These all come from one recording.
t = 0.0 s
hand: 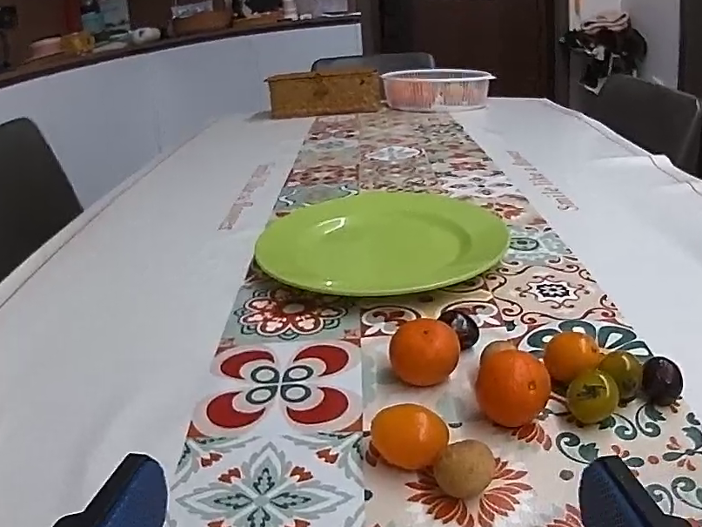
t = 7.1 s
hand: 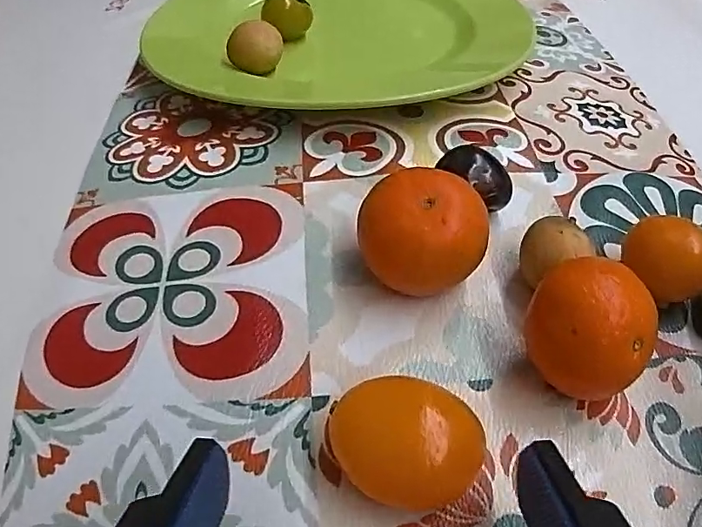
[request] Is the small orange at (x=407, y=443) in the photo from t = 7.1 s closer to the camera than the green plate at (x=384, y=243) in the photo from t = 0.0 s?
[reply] yes
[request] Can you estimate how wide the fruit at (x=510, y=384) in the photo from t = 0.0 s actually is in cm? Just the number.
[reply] 4
